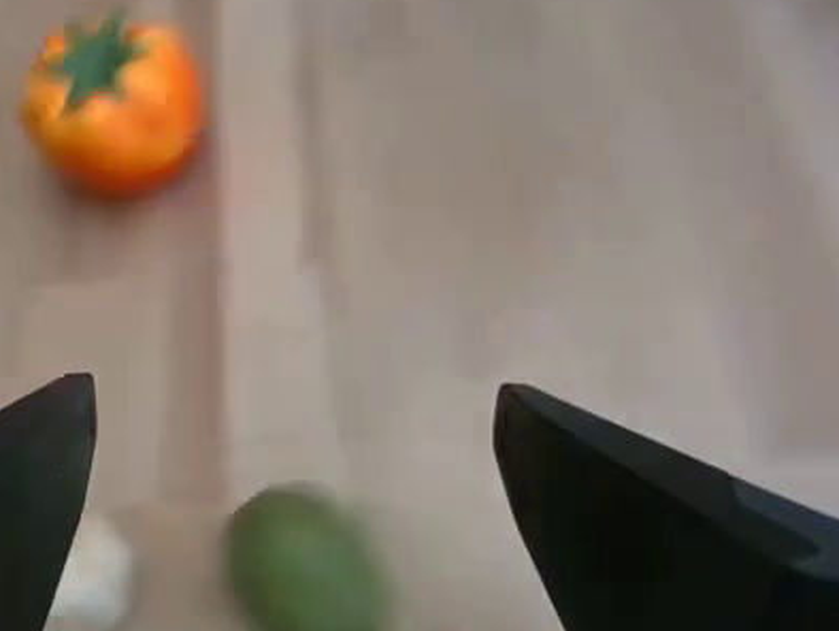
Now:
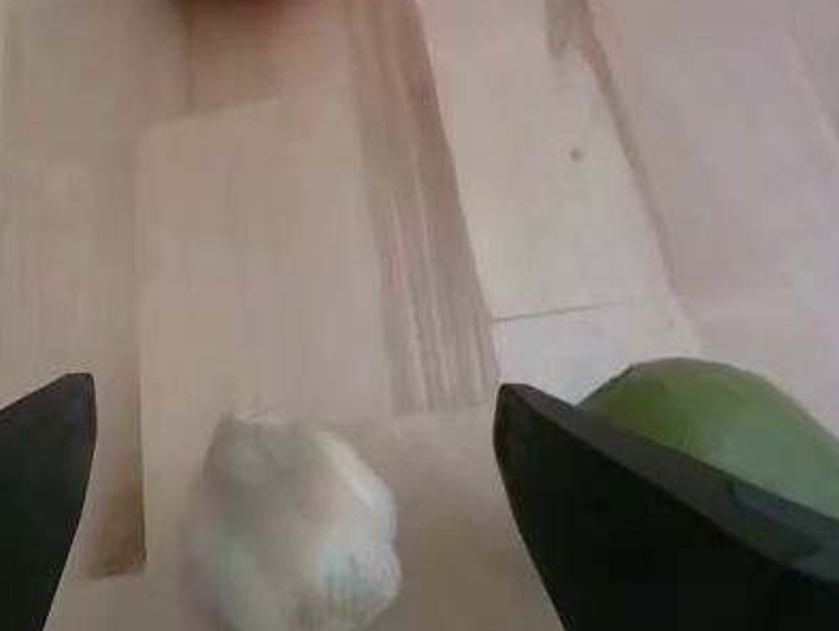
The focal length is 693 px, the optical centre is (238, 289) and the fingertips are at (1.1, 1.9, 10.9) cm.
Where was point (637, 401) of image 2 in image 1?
[248, 520]
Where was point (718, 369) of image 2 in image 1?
[306, 504]
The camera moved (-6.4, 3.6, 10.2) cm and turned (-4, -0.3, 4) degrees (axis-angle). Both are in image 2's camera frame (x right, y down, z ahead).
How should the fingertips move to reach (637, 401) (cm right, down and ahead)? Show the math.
Same point in image 1: (248, 520)
Lens distortion: small
With the camera's turn undone = (248, 520) rotated by (4, 0.3, -4) degrees = (265, 466)
Disparity in x = 265 - 637 = -372 px
Pixels from centre = 265 - 238 = 27 px
Depth = (focal length * move right - pixels from centre * move ahead) / disparity = (693 * (-6.4) - 27 * 10.2) / (-372) = (-4435.2 - 275.4) / (-372) = -4710.6 / (-372) = 12.7 cm
Right of the camera = (x - centre x) * depth / focal length = (637 - 238) * 12.7 / 693 = 7.3 cm
Down from the camera = (y - centre y) * depth / focal length = (401 - 289) * 12.7 / 693 = 2.1 cm
Offset = (right, down, depth) - fingertips = (7.3, 2.1, 12.7) - (1.1, 1.9, 10.9) = (6.2, 0.2, 1.8) cm
Would closing now pinch that exact spot? no
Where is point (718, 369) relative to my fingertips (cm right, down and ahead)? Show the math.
Same point in image 1: (306, 504)
Lens distortion: small
With the camera's turn undone = (306, 504) rotated by (4, 0.3, -4) degrees = (321, 447)
Disparity in x = 321 - 718 = -397 px
Pixels from centre = 321 - 238 = 83 px
Depth = (focal length * move right - pixels from centre * move ahead) / disparity = (693 * (-6.4) - 83 * 10.2) / (-397) = (-4435.2 - 846.6) / (-397) = -5281.8 / (-397) = 13.3 cm
Right of the camera = (x - centre x) * depth / focal length = (718 - 238) * 13.3 / 693 = 9.2 cm
Down from the camera = (y - centre y) * depth / focal length = (369 - 289) * 13.3 / 693 = 1.5 cm
Offset = (right, down, depth) - fingertips = (9.2, 1.5, 13.3) - (1.1, 1.9, 10.9) = (8.1, -0.4, 2.4) cm
Would closing now pinch that exact spot? no
